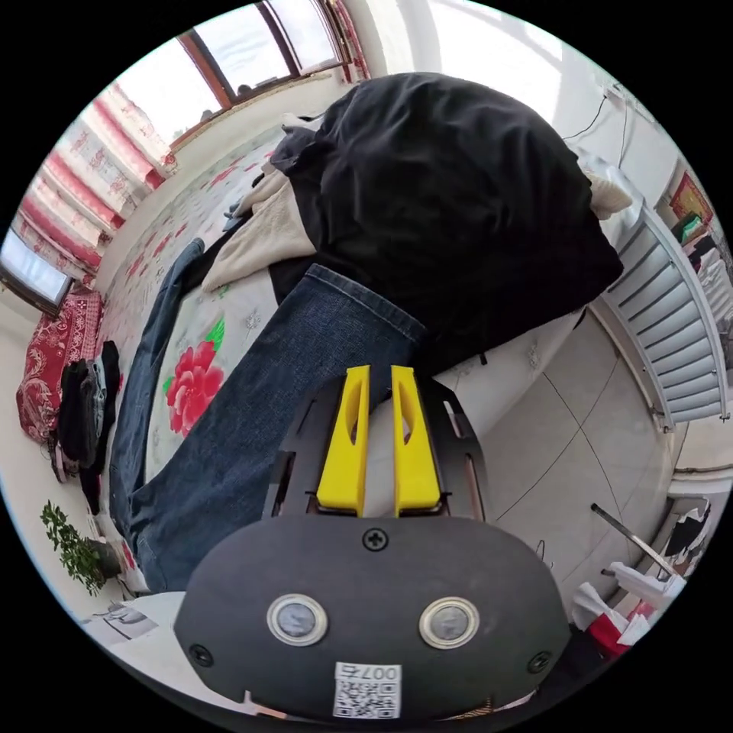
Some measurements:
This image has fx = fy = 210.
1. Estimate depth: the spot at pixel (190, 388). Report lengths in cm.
52 centimetres.
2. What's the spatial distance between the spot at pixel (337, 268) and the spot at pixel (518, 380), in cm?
45 centimetres.
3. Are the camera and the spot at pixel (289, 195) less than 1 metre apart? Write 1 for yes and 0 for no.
1
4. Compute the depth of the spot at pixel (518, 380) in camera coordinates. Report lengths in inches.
14 inches.
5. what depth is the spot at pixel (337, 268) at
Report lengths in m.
0.44 metres.
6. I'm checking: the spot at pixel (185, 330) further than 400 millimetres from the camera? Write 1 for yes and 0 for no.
1
